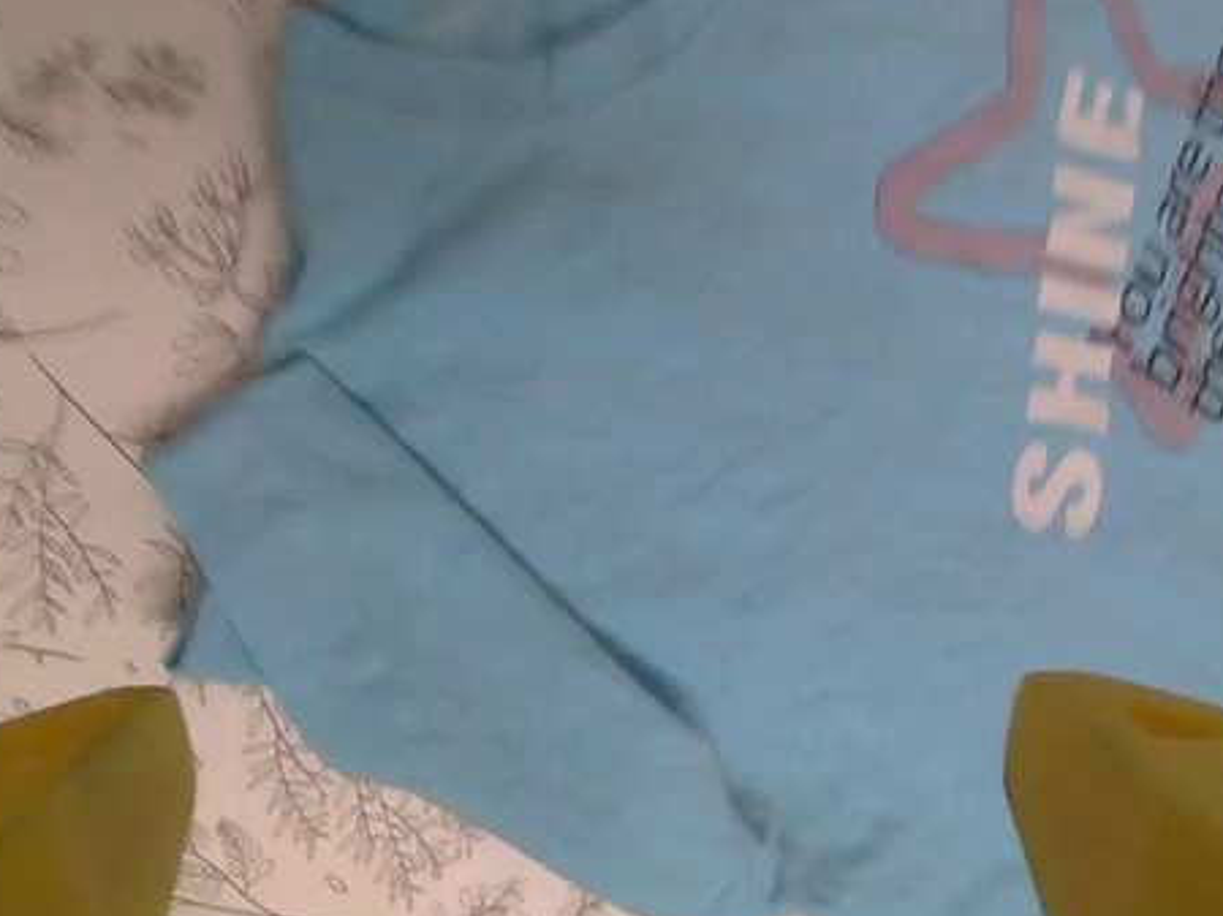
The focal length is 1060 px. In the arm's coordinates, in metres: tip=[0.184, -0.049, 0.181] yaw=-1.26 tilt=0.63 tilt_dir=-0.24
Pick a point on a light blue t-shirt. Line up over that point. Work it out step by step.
Light blue t-shirt: pixel (868, 284)
Going straight down, the gripper lands at: (340, 535)
Gap right in the picture ≈ 0.148 m
Gap up in the picture ≈ 0.064 m
Picture right, in the arm's axes = (cos(yaw), sin(yaw)) = (cos(-1.26), sin(-1.26)) = (0.306, -0.952)
Picture up, in the arm's axes = (-sin(yaw), cos(yaw)) = (0.952, 0.306)
Move = gap right × picture right + gap up × picture up = 0.148 × (0.306, -0.952) + 0.064 × (0.952, 0.306) = (0.106, -0.121) m
Goal = tip + move = (0.184, -0.049) + (0.106, -0.121) = (0.290, -0.170) m
Distance to move = √(0.106² + (-0.121)²) = 0.161 m
Lined up to begin with (within 0.02 m)? 0.161 ≥ 0.02, so no
